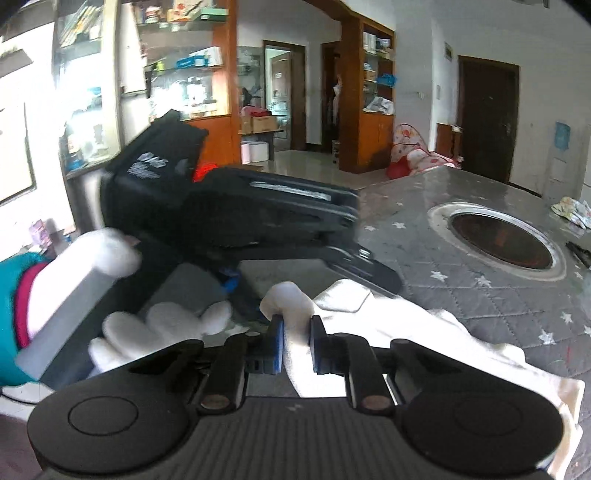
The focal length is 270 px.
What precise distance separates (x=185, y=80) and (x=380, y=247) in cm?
219.3

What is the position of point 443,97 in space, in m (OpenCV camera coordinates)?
(2.171, -2.301, 3.072)

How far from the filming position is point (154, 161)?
0.426 ft

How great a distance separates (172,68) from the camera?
5.131 ft

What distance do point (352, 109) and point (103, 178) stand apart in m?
3.538

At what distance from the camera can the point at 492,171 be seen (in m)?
3.385

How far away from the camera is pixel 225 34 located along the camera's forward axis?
5.198 ft

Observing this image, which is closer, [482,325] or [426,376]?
[426,376]

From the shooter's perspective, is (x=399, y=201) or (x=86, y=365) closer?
(x=86, y=365)

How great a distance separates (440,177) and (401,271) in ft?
2.031

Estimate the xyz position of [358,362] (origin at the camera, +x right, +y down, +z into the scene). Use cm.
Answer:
(1.8, 3.1, 7.3)

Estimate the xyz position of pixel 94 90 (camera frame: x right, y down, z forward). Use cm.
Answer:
(-116.0, -95.8, 105.0)

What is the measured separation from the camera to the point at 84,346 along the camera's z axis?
97mm

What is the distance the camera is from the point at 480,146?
132.89 inches

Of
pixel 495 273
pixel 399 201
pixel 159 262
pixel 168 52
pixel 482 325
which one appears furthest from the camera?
pixel 168 52

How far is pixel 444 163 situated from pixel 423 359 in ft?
10.307

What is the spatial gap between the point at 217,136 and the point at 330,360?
2216 mm

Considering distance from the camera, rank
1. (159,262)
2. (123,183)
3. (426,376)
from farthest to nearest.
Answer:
(159,262) > (123,183) > (426,376)

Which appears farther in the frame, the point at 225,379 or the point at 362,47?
the point at 362,47

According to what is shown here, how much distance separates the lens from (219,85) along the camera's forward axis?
1.871 metres

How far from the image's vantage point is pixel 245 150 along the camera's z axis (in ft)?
12.480

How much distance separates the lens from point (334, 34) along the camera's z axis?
3436mm

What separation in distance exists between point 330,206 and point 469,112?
4.765 m
